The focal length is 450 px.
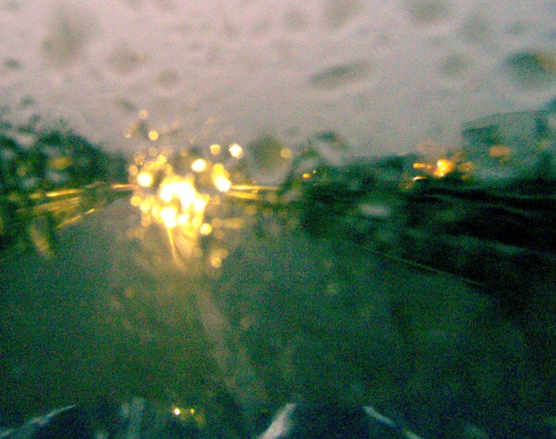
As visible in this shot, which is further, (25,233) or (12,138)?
(12,138)

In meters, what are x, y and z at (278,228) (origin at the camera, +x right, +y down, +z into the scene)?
(-0.21, 0.27, 14.98)

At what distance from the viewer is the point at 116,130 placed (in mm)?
2855

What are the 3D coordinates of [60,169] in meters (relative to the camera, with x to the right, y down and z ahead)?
(-18.22, -4.10, 33.90)

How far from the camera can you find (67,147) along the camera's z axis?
33.6 meters

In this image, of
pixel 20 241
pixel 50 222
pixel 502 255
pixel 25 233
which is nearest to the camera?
pixel 502 255

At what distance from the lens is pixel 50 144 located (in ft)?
116

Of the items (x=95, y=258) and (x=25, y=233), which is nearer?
(x=95, y=258)

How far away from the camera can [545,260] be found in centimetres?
747

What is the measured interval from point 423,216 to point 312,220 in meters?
5.58

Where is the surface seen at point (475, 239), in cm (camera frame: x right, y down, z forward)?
(302, 27, 881)

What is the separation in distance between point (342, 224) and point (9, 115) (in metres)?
25.1

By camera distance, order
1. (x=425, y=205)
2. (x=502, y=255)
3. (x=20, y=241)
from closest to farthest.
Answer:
1. (x=502, y=255)
2. (x=425, y=205)
3. (x=20, y=241)

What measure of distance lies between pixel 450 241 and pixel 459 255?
2.03 ft

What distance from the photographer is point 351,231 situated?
13.8 metres

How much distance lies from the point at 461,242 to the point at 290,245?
11.9 ft

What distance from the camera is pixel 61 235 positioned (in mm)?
12898

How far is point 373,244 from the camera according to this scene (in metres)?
11.2

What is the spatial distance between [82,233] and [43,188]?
16.9 metres

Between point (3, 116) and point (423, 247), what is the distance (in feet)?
91.5

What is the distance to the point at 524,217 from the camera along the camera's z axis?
8.07 m

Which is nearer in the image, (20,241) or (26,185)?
(20,241)

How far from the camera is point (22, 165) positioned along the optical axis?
70.2 feet
